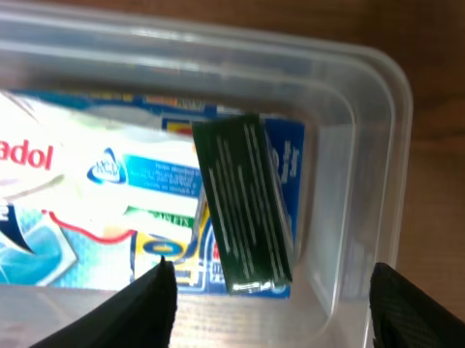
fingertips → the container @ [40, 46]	19.9 cm
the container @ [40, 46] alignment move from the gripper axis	left by 14.0 cm; up by 6.3 cm
